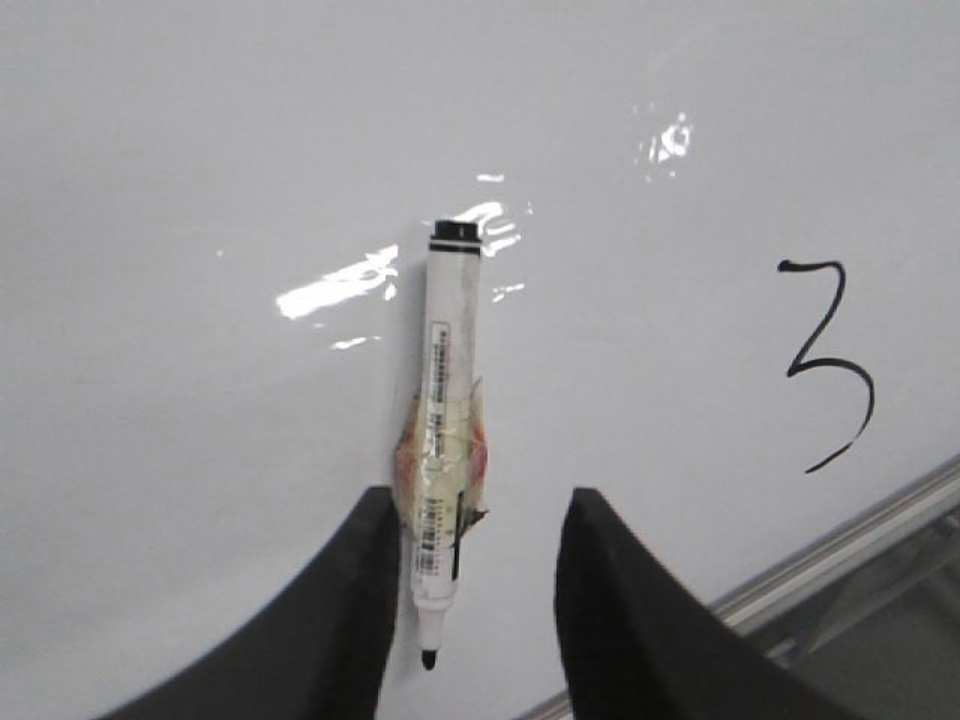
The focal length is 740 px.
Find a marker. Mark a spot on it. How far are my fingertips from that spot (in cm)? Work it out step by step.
Where the fingertips would meet: at (478, 540), depth ≈ 11.6 cm
Marker: at (444, 390), depth ≈ 21.4 cm
Ahead = object depth - fingertip depth = 21.4 - 11.6 = 9.8 cm
Right of the fingertips ≈ -1.0 cm
Down from the fingertips ≈ -1.5 cm
Straight-line distance = sqrt(ahead^2 + right^2 + down^2) = sqrt(9.8^2 + (-1.0)^2 + (-1.5)^2) = 10.0 cm
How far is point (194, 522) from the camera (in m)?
0.219
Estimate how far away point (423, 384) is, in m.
0.218
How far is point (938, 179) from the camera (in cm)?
28.8
